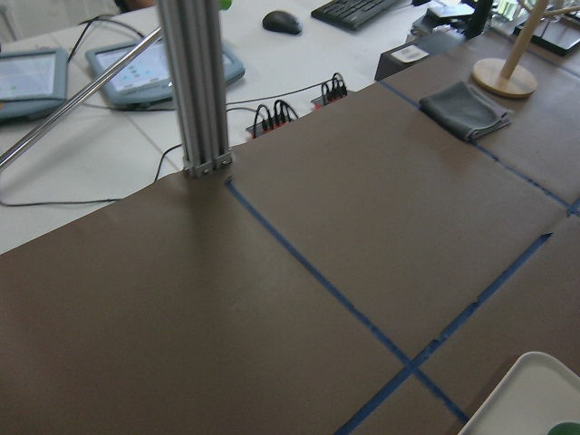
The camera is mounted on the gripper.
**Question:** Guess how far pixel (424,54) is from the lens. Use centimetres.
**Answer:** Approximately 93.9 cm.

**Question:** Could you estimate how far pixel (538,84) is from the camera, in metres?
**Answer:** 0.857 m or so.

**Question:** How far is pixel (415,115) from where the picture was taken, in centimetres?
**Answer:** The camera is 75.2 cm from pixel (415,115).

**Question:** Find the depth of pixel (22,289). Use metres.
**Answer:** 0.477 m.

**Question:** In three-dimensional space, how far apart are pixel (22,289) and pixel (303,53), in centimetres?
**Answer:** Straight line: 82.3 cm.

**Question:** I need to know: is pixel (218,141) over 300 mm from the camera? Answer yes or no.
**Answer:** yes

